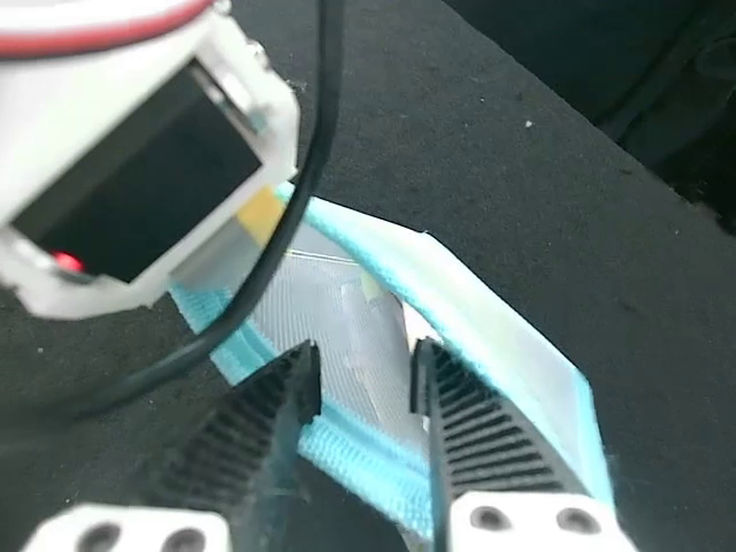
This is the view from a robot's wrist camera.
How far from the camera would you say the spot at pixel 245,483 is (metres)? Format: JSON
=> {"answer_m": 0.084}
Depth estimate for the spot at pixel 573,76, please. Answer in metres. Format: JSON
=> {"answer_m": 0.626}
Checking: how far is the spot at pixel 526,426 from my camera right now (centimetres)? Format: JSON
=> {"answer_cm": 9.6}
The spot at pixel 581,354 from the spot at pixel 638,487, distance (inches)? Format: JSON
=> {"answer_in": 2.9}
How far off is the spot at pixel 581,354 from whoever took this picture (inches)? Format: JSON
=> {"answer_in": 12.1}
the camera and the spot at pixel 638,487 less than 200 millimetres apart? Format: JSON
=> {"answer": false}
